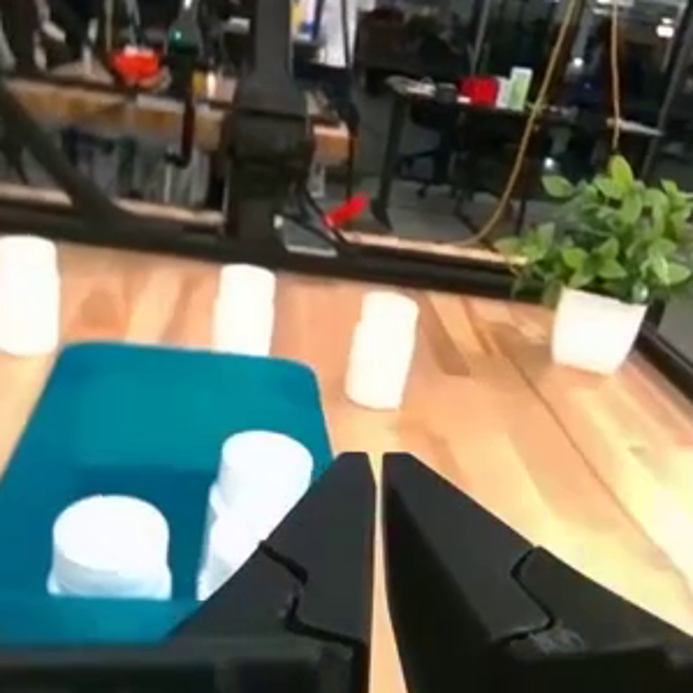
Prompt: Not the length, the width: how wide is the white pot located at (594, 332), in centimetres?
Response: Something like 6.2 centimetres.

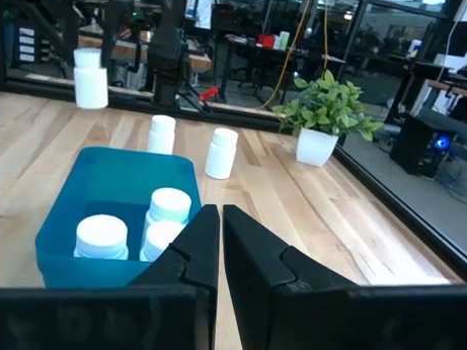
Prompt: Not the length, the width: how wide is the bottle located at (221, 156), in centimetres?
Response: Something like 3.7 centimetres.

